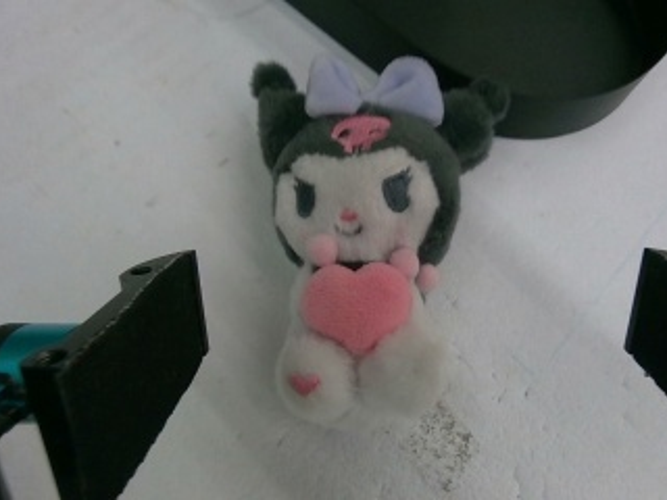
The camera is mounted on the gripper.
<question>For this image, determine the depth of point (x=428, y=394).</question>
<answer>The distance from the camera to point (x=428, y=394) is 11.3 cm.</answer>
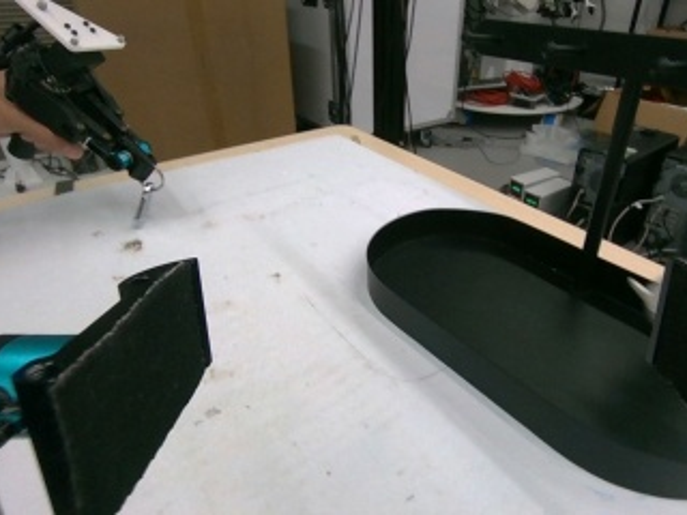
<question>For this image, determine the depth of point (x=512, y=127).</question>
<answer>The distance from the camera to point (x=512, y=127) is 288.5 cm.</answer>
